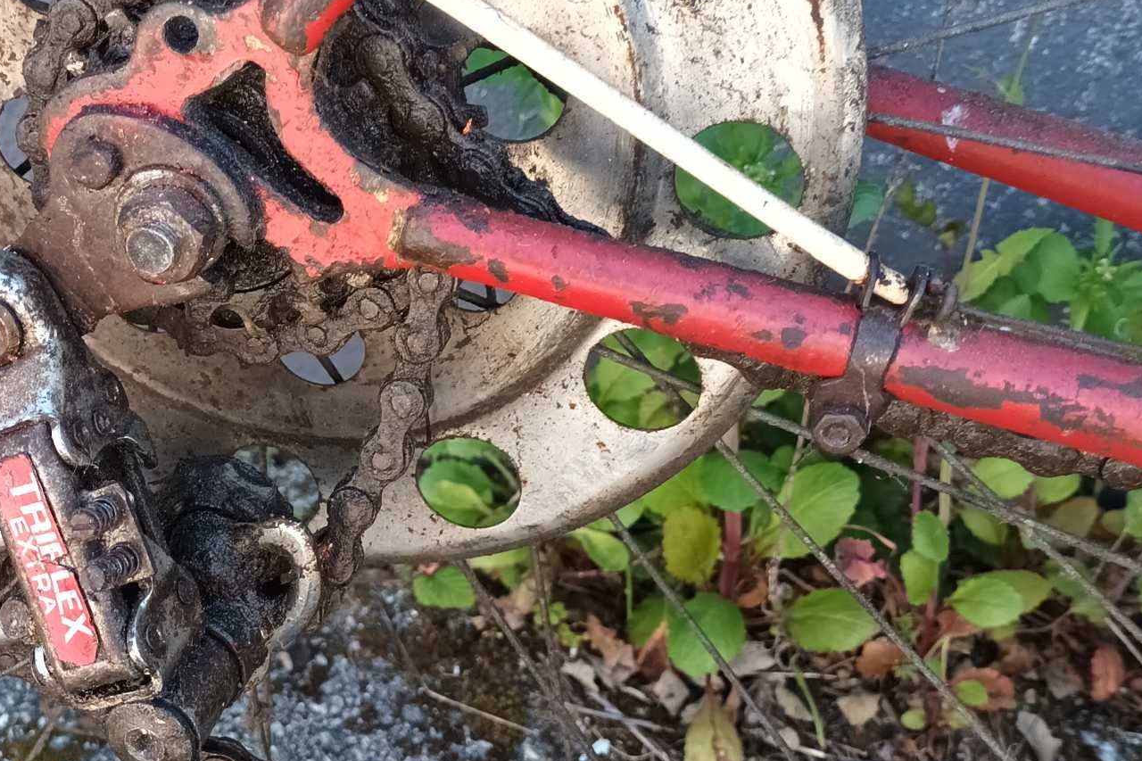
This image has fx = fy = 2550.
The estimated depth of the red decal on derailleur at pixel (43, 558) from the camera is 0.37 m.
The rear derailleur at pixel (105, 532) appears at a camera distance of 0.37 m.
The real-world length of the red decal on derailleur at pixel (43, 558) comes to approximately 0.03 m.
